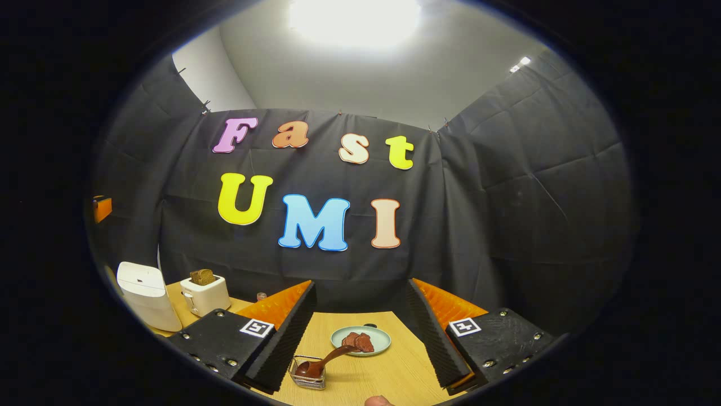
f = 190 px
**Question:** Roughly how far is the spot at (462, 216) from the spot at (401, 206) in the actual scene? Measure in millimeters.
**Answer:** About 357 millimeters

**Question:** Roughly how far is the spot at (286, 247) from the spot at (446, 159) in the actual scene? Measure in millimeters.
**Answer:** About 1143 millimeters

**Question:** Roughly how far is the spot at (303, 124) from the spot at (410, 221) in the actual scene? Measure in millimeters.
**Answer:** About 991 millimeters

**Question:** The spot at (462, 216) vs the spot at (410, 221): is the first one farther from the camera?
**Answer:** No

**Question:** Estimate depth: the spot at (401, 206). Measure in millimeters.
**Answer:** About 1041 millimeters

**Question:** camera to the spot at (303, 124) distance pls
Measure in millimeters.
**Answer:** About 1060 millimeters

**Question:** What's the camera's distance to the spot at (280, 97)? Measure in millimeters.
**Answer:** About 2242 millimeters

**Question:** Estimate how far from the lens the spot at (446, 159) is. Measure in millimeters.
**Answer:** About 1080 millimeters

